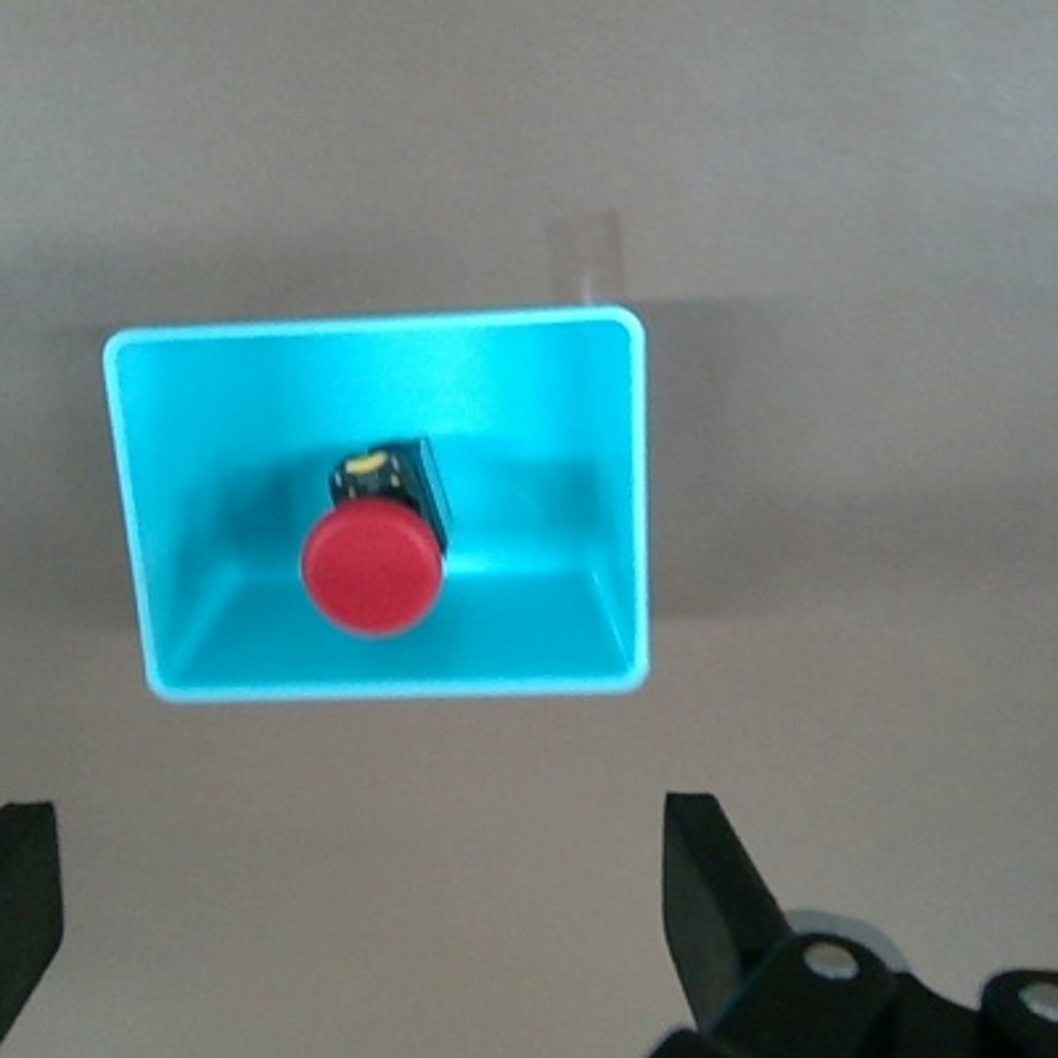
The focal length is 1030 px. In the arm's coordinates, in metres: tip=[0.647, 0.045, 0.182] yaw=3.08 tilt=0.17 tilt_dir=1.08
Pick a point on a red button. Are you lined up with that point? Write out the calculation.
Red button: at (374, 575)
Going straight down, the gripper lands at: (423, 564)
Offset right in the picture ≈ -0.013 m
Offset up in the picture ≈ -0.003 m
Picture right, in the arm's axes = (cos(yaw), sin(yaw)) = (cos(3.08), sin(3.08)) = (-0.998, 0.062)
Picture up, in the arm's axes = (-sin(yaw), cos(yaw)) = (-0.062, -0.998)
Move = offset right × picture right + offset up × picture up = -0.013 × (-0.998, 0.062) + (-0.003) × (-0.062, -0.998) = (0.013, 0.002) m
Target = tip + move = (0.647, 0.045) + (0.013, 0.002) = (0.660, 0.047) m
Length of the move = √(0.013² + 0.002²) = 0.013 m
Lined up (within 0.02 m)? 0.013 < 0.02, so yes
